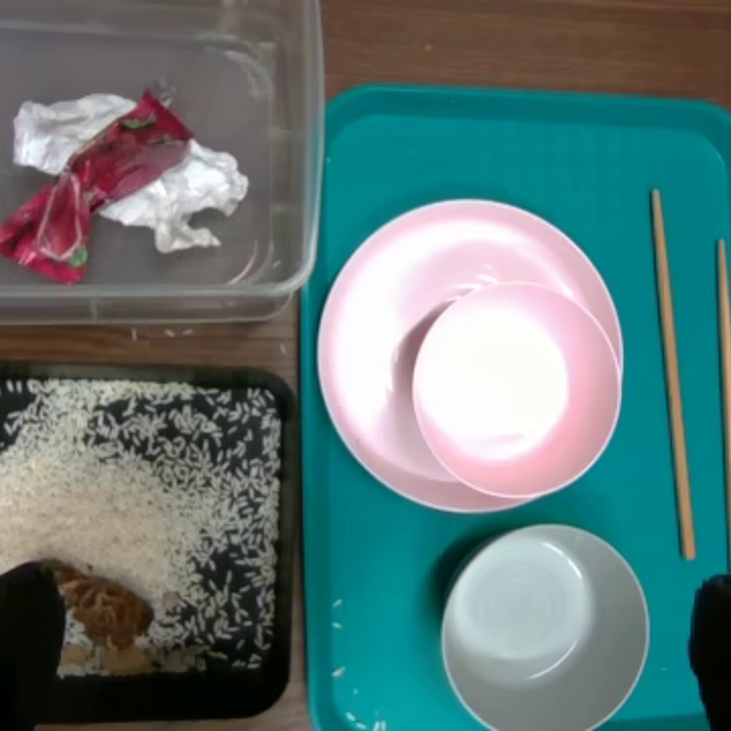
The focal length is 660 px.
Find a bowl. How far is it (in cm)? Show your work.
Location: (547, 610)
Edge pixels: (443, 628), (648, 628)
Size in the image = 648 - 443 = 205 px
Actual size: about 11.7 cm
Distance from the camera = focal length * actual size / size in the image = 660 * 11.7 / 205 = 37.7 cm
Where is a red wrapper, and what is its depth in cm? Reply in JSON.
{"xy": [137, 149], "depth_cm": 32.5}
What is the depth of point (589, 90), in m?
0.439
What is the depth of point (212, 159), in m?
0.378
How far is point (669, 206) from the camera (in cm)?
43.8
